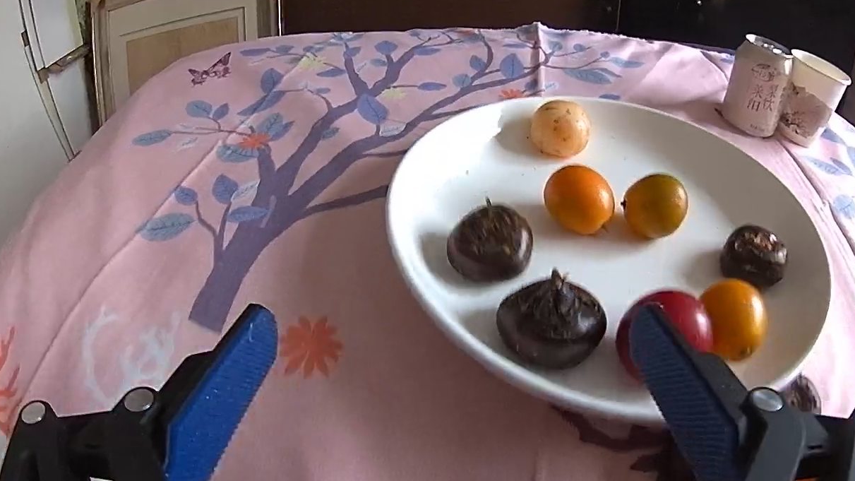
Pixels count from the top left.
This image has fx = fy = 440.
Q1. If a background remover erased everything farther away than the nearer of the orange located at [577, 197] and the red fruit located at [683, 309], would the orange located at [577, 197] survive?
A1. no

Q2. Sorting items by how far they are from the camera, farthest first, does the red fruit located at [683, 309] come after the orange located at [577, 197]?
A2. yes

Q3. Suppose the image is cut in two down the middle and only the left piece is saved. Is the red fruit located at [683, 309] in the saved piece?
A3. no

